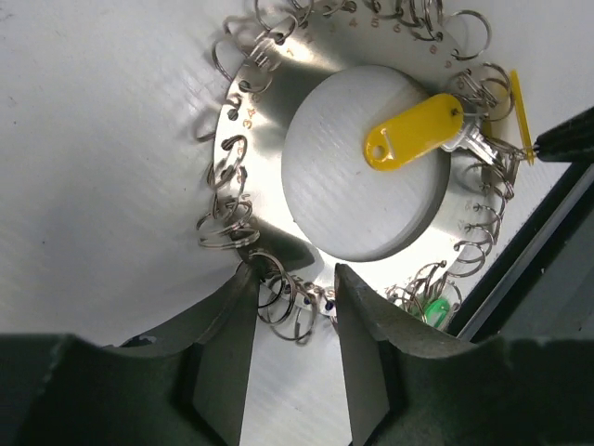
Compared with the fingertips, the yellow-tagged key seen at 415,132 sits off to the side by 5.3 centimeters right.
Along where the gripper points, the separation between its tips and the yellow-tagged key seen at 415,132 is 5.4 centimeters.
